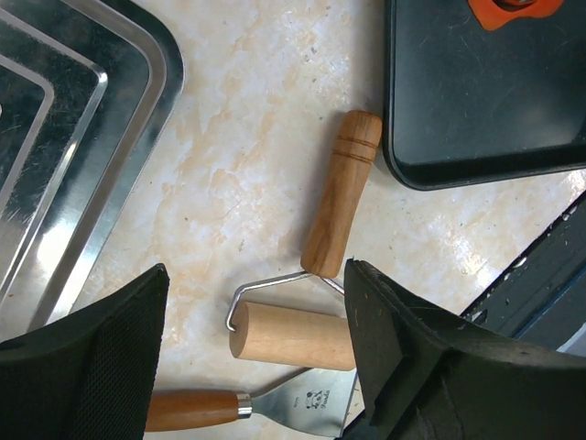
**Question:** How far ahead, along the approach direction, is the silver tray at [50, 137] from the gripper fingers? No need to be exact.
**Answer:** 4 inches.

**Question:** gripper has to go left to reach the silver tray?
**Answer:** Yes.

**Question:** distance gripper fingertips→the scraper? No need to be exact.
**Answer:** 9 inches.

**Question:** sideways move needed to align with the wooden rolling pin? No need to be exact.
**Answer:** Right: 1 inch.

